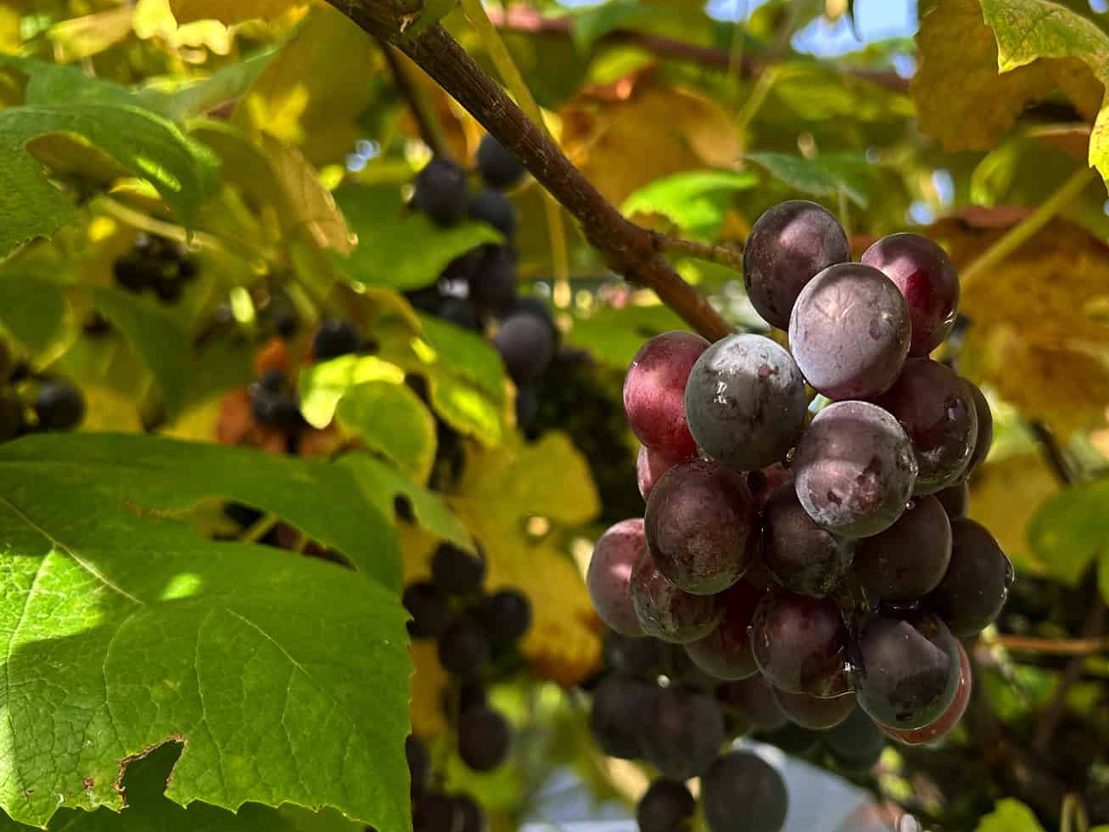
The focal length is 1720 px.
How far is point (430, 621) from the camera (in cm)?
37.4
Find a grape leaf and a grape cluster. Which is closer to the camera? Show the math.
Grape leaf: at (1067, 326), depth ≈ 38.7 cm
Grape cluster: at (820, 490), depth ≈ 24.7 cm
Depths: 24.7 < 38.7
Closer: grape cluster
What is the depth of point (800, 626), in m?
0.260
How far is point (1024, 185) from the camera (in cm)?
44.0
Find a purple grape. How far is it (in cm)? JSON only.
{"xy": [849, 331], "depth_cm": 24.9}
